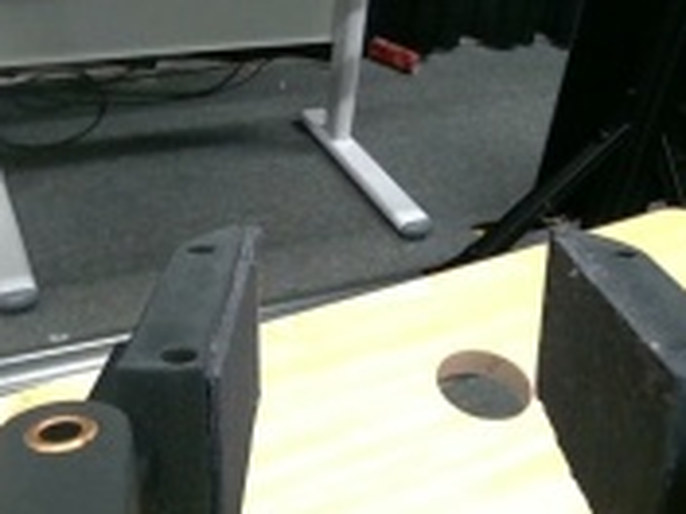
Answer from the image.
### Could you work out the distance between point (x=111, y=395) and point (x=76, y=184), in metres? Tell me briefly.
Close to 1.66 m.

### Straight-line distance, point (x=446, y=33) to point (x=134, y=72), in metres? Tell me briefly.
roughly 0.88 m

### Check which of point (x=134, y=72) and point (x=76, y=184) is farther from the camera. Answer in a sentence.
Point (x=134, y=72) is further away.

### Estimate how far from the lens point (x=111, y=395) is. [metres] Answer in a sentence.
That's 0.08 m.

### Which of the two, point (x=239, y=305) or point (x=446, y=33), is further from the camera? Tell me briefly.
Farther: point (x=446, y=33)

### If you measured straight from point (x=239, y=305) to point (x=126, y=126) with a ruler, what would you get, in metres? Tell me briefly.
Roughly 1.84 m in a straight line.

